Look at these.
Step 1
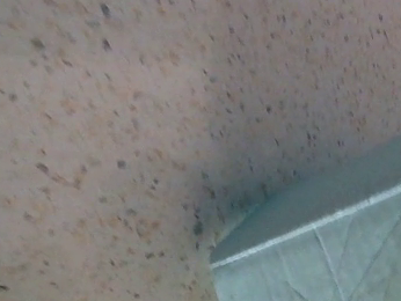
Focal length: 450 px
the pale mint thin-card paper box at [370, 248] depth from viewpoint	11.4 cm
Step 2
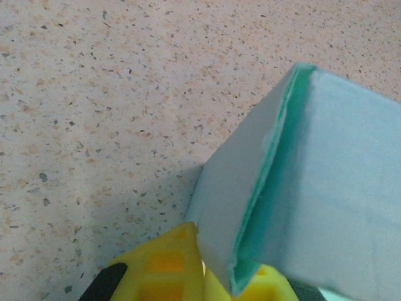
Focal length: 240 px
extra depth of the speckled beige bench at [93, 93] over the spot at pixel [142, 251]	6.4 cm
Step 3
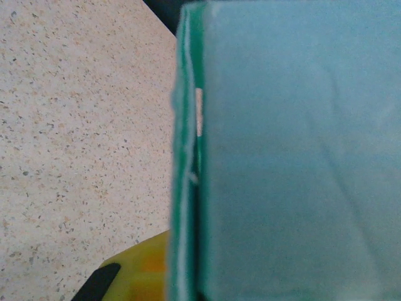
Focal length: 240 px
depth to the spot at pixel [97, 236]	20.5 cm
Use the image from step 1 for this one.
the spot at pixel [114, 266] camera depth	15.1 cm
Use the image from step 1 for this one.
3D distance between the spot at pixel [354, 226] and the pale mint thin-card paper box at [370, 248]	0.7 cm
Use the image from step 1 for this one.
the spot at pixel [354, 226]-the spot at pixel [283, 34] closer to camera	the spot at pixel [354, 226]
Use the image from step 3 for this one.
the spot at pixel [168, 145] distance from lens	34.5 cm
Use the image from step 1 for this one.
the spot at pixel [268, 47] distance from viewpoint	20.1 cm
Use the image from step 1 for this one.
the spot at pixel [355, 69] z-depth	23.8 cm
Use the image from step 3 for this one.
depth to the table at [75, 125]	21.4 cm
